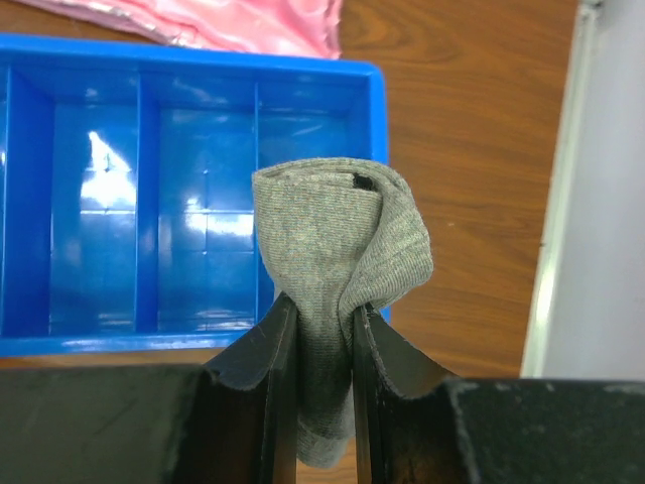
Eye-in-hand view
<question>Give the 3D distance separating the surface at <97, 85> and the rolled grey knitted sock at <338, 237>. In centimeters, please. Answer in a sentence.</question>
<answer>That's roughly 28.2 cm.</answer>
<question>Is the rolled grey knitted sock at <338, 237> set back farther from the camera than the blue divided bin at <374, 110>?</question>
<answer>No</answer>
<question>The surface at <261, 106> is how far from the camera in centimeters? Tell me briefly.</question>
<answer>33.5 cm or so.</answer>
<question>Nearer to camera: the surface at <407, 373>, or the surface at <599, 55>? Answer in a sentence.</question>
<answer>The surface at <407, 373> is closer to the camera.</answer>
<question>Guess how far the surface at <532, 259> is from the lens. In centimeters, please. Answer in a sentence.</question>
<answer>I'd estimate 39.7 cm.</answer>
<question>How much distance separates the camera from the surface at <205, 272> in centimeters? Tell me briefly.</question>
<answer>About 33.4 cm.</answer>
